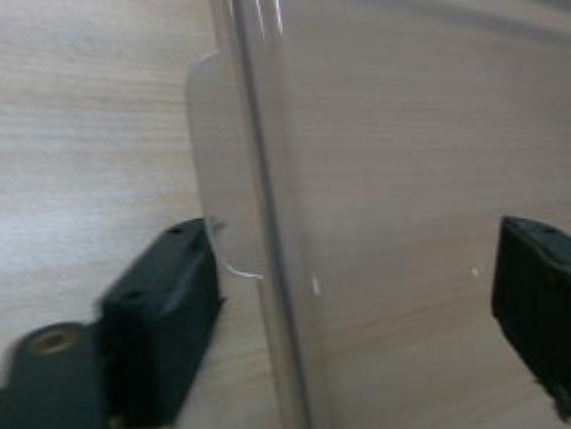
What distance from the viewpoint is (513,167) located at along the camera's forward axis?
19.1 centimetres

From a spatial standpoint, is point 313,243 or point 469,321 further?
point 469,321

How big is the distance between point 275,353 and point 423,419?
68 mm

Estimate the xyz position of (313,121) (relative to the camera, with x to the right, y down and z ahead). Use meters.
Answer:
(0.010, -0.032, 0.147)

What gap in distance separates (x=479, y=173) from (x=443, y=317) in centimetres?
6.5

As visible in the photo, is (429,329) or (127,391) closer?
(127,391)

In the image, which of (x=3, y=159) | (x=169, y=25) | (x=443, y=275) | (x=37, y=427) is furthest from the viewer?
(x=443, y=275)

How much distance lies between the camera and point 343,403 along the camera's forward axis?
0.423ft

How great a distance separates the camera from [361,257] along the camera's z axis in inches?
5.83

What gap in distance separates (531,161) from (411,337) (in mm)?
109

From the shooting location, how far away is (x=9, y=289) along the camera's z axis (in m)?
0.105

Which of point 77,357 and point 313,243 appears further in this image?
point 313,243

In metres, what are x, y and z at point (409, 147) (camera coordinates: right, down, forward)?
(0.049, -0.027, 0.168)

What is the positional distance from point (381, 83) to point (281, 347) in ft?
0.355

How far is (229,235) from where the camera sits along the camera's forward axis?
11.3 cm

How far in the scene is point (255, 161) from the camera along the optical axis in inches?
4.97

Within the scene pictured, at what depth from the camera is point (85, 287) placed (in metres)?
0.112

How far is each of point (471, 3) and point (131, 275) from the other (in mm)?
212

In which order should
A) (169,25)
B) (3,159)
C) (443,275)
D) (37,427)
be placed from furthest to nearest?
(443,275)
(169,25)
(3,159)
(37,427)

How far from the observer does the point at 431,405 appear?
15.1 centimetres

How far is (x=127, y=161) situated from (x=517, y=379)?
0.168 m

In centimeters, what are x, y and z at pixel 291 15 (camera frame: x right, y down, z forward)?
(0.2, -7.2, 15.6)

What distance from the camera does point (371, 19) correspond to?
175 mm
